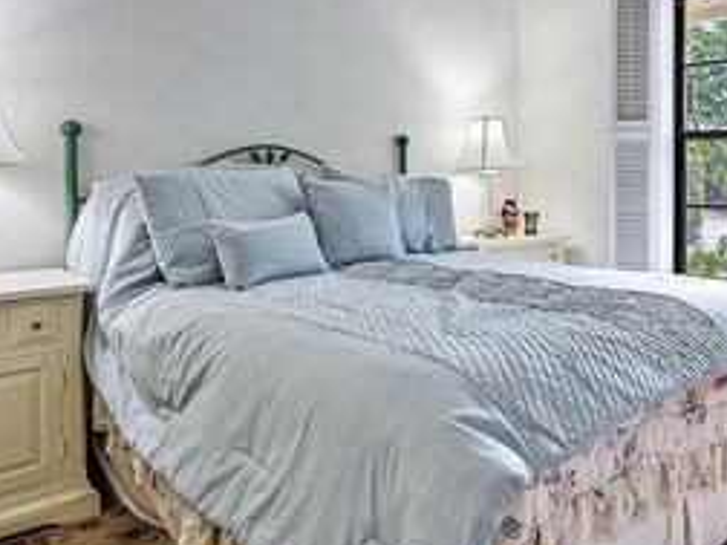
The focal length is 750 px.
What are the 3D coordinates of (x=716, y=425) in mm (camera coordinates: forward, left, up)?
(2104, -1039, -450)

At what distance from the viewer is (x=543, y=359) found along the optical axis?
1655 millimetres

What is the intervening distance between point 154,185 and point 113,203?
0.59ft

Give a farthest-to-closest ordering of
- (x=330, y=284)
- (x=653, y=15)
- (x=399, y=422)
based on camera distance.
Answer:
(x=653, y=15) → (x=330, y=284) → (x=399, y=422)

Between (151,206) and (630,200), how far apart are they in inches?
97.6

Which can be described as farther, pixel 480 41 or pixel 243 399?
pixel 480 41

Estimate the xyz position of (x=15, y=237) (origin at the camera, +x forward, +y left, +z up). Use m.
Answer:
(3.16, 1.24, 0.16)

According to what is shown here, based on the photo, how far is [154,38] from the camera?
11.0 feet

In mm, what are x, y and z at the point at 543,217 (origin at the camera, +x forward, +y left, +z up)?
(4575, -1142, 346)

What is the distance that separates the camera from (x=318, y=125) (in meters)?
3.88

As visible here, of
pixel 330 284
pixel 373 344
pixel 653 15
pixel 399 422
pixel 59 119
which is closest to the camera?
pixel 399 422

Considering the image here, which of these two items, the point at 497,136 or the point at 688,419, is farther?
the point at 497,136

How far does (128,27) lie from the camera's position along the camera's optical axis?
10.8 ft

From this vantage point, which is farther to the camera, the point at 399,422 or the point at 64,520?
the point at 64,520

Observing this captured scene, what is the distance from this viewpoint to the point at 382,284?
8.49 ft

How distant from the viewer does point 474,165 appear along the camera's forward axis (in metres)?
4.25

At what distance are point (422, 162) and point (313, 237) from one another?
1539 mm

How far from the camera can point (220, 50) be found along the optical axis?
3533 mm

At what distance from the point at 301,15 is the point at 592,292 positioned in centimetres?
228

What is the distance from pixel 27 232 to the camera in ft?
10.4

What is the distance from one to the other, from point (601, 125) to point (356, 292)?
2.41 meters

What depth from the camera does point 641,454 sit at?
6.10ft

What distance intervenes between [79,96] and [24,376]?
3.67 ft
